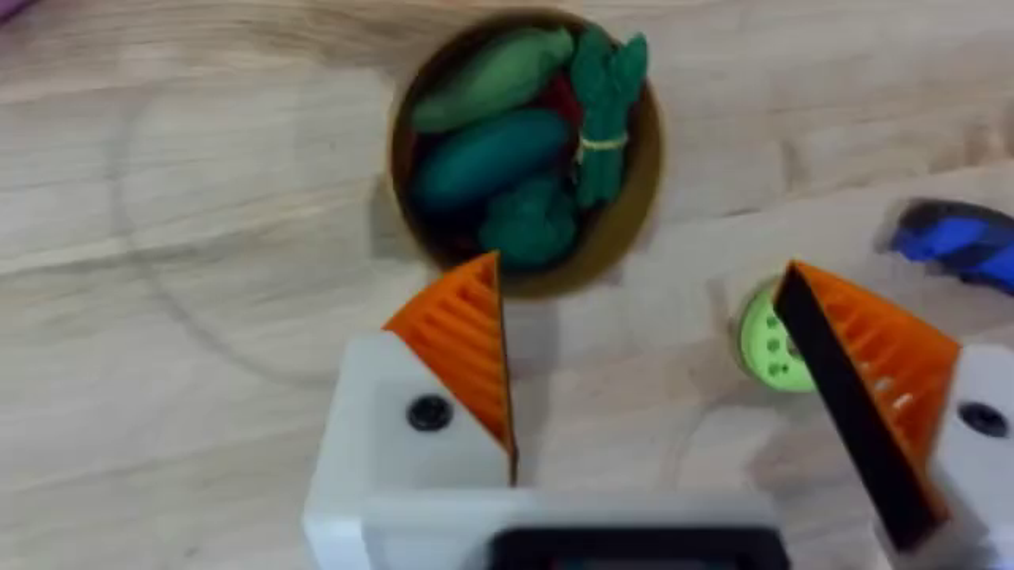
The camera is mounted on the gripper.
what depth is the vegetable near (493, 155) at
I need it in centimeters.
The vegetable near (493, 155) sits about 29.8 cm away.
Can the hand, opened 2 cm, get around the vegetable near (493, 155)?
No
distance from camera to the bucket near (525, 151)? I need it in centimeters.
I'd say 30.1 cm.
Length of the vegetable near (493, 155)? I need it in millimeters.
close to 88 mm
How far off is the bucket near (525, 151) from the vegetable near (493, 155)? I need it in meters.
approx 0.017 m
